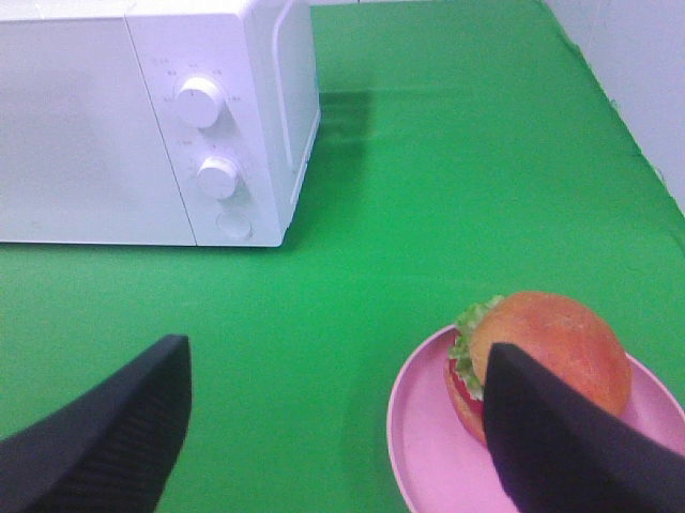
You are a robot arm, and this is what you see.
> Quick one: the point at x=557, y=361 or the point at x=163, y=331, which is farther out from the camera?
the point at x=163, y=331
> I'd like to know the distance between the point at x=569, y=431 and the burger at pixel x=557, y=342.
0.254 m
> Quick one: depth of the pink plate at pixel x=428, y=450?
0.379 m
> which is deeper the burger at pixel x=557, y=342 or the point at x=343, y=74
the point at x=343, y=74
> Q: distance between the point at x=163, y=331 and the pink plate at pixel x=428, y=450?
0.261 m
